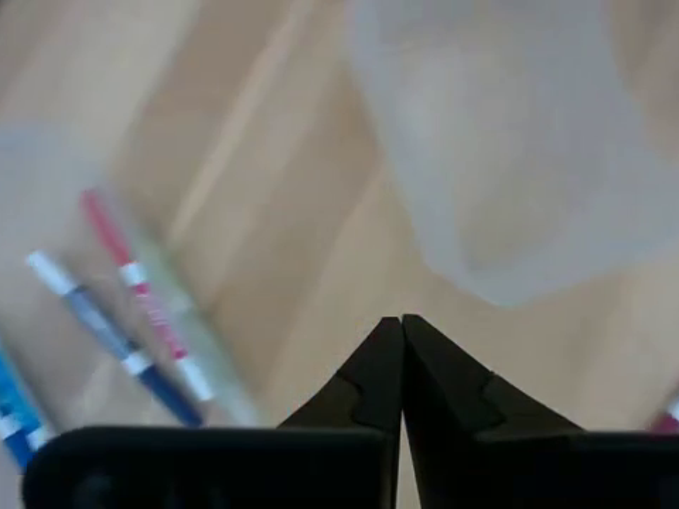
The range from the camera to the surface at column 514, row 137 is 29.8 centimeters.
Measured from the camera, the surface at column 304, row 222 is 28.5 centimeters away.
The real-world distance between the surface at column 2, row 207 and the surface at column 599, row 72 is approximately 38.8 centimeters.
From the look of it, the surface at column 321, row 369 is 28.2 centimeters from the camera.
Looking through the camera, the surface at column 599, row 72 is about 30.5 centimeters away.
The surface at column 376, row 232 appears at a camera distance of 28.8 centimeters.
